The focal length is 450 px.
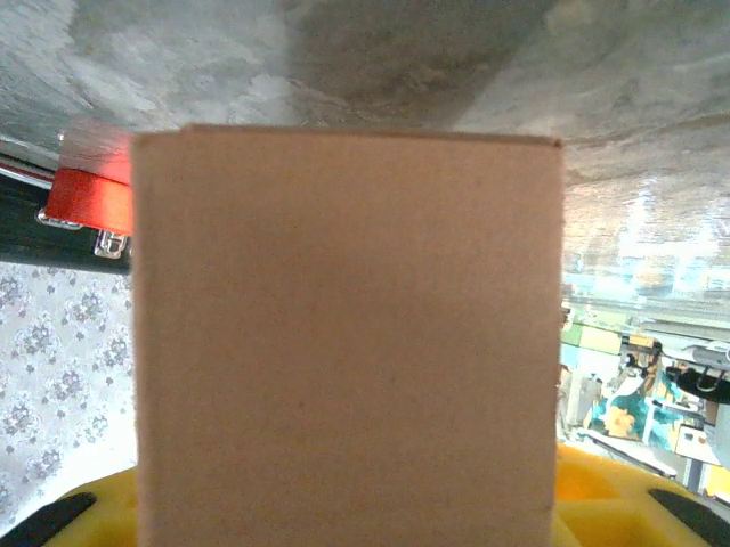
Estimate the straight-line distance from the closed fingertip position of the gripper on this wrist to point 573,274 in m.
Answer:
0.18

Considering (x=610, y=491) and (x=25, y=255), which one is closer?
(x=610, y=491)

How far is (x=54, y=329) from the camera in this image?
0.71 meters

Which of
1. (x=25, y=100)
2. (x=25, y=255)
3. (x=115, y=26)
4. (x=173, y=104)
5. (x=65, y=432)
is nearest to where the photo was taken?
(x=115, y=26)

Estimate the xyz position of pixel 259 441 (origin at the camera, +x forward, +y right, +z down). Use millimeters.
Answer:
(46, -11, 17)

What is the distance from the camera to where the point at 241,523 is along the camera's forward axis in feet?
0.15

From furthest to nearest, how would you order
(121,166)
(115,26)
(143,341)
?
(121,166) → (115,26) → (143,341)

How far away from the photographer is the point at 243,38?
63 mm

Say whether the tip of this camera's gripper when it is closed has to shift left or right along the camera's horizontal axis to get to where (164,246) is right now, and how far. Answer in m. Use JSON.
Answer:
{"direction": "left", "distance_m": 0.021}

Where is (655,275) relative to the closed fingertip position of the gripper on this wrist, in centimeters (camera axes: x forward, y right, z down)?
(8.4, 11.5, -3.5)

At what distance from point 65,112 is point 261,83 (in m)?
0.09

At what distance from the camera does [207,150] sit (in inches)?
1.70

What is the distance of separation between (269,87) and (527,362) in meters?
0.06

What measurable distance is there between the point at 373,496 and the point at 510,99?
0.06 m

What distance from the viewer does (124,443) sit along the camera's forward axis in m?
0.74

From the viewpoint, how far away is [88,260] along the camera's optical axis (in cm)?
36.1

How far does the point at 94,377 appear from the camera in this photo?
2.372 feet

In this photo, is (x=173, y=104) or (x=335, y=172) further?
(x=173, y=104)

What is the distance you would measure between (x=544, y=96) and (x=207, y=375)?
55 millimetres

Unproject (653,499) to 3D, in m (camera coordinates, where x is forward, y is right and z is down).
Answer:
(0.060, 0.039, 0.031)

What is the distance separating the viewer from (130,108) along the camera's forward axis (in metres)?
0.11

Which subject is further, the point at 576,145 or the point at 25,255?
the point at 25,255

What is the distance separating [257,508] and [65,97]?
116mm

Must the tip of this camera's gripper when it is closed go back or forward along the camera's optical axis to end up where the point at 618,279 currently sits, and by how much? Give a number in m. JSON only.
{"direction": "forward", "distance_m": 0.119}

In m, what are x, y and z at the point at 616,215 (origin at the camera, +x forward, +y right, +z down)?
(0.109, 0.062, -0.014)

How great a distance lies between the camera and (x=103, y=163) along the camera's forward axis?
0.21 m
